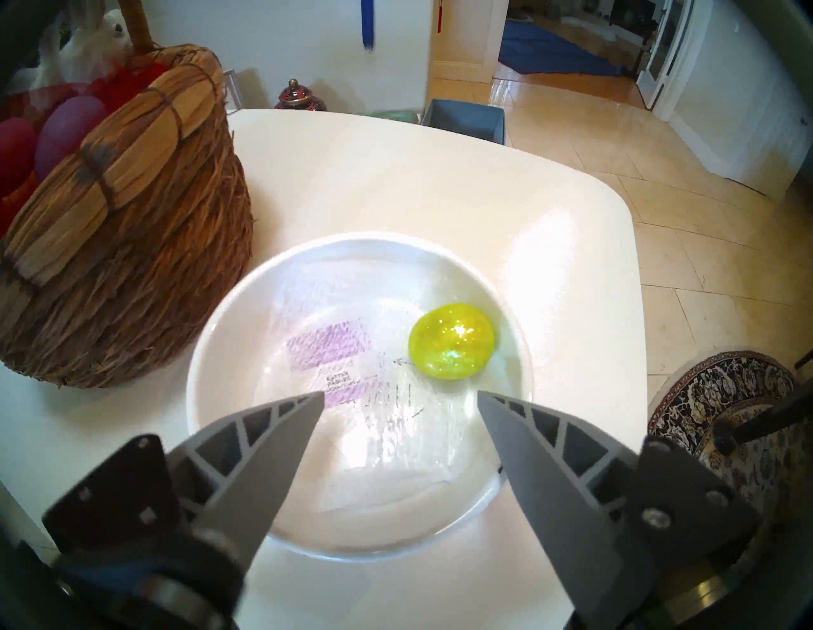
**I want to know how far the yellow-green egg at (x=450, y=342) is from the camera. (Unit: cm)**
Its depth is about 13.2 centimeters.

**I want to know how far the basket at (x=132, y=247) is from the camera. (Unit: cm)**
Its depth is about 11.1 centimeters.

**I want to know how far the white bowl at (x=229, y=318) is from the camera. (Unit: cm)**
Its depth is about 13.6 centimeters.

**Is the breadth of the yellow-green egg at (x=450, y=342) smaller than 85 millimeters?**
yes

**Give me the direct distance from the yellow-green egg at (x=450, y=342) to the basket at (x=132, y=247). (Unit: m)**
Around 0.139 meters, point to point.

